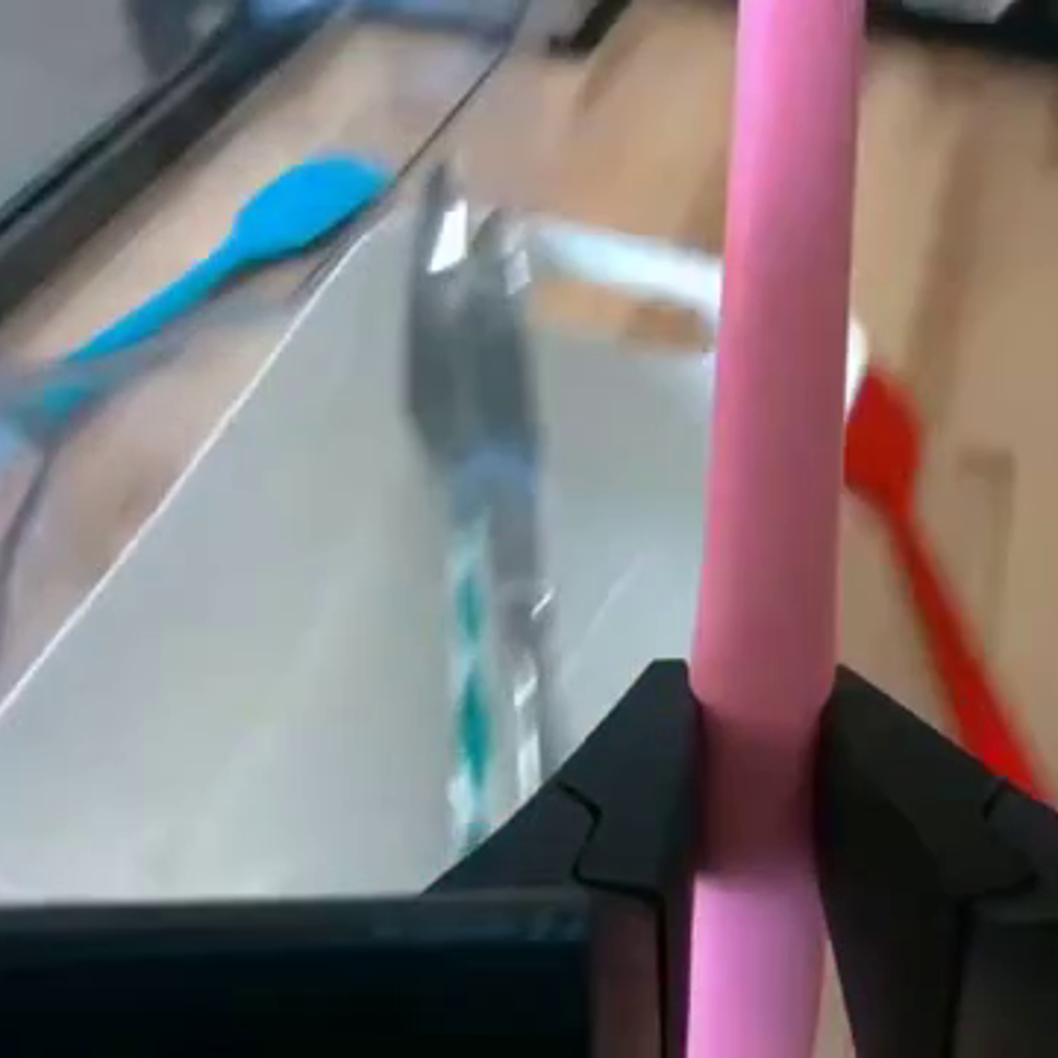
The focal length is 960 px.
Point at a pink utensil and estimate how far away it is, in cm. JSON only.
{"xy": [777, 351], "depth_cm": 9.1}
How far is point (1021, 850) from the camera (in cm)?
6.4
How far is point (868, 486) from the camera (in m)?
0.320
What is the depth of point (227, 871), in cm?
23.2
